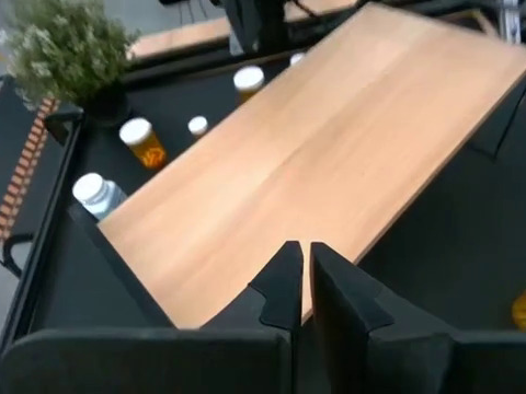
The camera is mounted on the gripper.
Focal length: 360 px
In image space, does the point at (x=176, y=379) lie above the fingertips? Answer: No
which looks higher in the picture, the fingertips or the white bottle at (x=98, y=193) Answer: The white bottle at (x=98, y=193)
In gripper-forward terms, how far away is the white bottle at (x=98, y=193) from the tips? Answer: About 31.7 cm
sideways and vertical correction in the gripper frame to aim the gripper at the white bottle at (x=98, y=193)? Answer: Left by 22.7 cm and down by 8.6 cm
